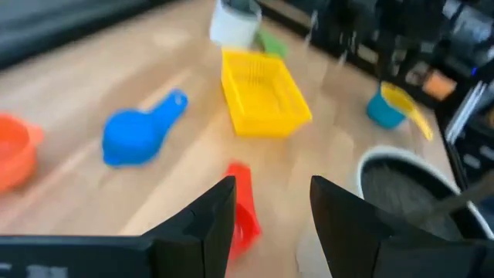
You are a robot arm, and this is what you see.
- Which of the orange cup near (x=21, y=135) and the basket near (x=266, y=88) has the smaller distance to the fingertips?
- Closer one's the orange cup.
